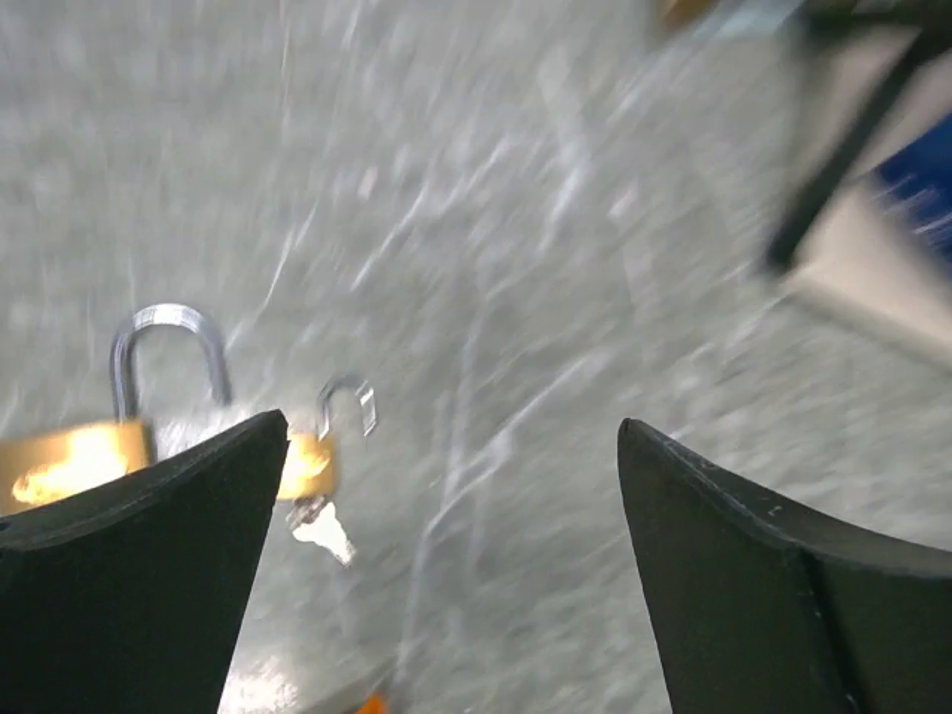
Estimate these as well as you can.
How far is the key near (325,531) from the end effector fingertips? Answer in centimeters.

20.6 centimeters

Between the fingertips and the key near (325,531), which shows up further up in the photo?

the fingertips

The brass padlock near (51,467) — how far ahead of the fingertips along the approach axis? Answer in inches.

2.3 inches

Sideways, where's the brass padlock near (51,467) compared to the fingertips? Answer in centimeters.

left 20.8 centimeters

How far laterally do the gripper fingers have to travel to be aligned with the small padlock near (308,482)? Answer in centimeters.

left 8.7 centimeters

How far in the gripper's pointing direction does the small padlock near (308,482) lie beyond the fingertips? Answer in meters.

0.071 meters

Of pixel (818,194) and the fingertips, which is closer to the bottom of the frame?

the fingertips

